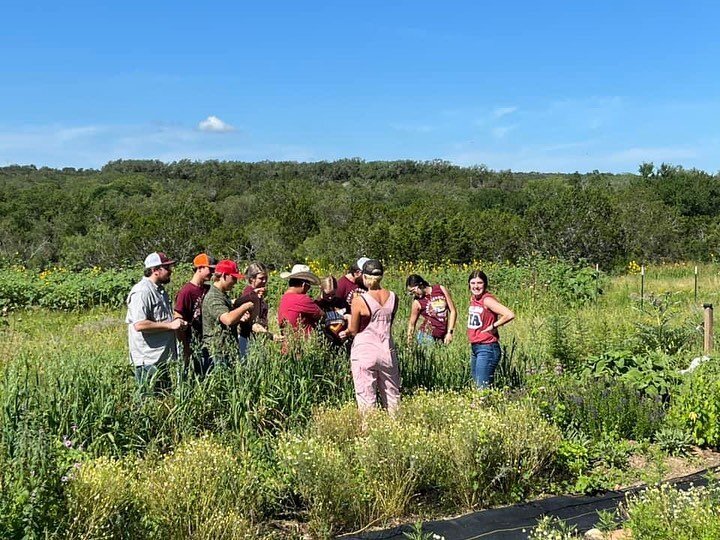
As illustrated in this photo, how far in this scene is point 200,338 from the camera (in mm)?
6121

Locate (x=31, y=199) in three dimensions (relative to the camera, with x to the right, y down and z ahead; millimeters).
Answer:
(-22644, -4860, 48938)

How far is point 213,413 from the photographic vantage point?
16.5 feet

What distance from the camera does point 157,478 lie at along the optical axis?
3.78m

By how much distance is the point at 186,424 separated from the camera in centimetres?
480

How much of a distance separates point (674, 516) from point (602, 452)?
1.90 m

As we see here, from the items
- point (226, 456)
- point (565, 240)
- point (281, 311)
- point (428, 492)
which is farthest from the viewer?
point (565, 240)

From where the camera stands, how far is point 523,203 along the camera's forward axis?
193 ft

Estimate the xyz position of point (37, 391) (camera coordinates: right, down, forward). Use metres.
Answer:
(-2.10, 0.79, 4.62)

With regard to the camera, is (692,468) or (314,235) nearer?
(692,468)

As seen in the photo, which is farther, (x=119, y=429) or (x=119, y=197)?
(x=119, y=197)

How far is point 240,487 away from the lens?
384cm

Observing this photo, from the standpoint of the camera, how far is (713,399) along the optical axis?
5.62 m

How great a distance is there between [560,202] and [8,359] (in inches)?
854

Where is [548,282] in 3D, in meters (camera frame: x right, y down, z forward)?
(3.82, 0.25, 14.38)

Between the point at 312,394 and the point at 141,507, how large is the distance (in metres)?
2.11

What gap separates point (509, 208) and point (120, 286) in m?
45.0

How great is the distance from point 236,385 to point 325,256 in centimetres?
2476

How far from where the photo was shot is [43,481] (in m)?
2.79

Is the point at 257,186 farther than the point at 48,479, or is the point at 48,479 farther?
the point at 257,186

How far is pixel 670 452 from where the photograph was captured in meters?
5.64

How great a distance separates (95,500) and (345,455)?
1.69 metres

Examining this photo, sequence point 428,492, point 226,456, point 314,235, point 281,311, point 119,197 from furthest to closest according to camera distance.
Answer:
point 119,197 → point 314,235 → point 281,311 → point 428,492 → point 226,456
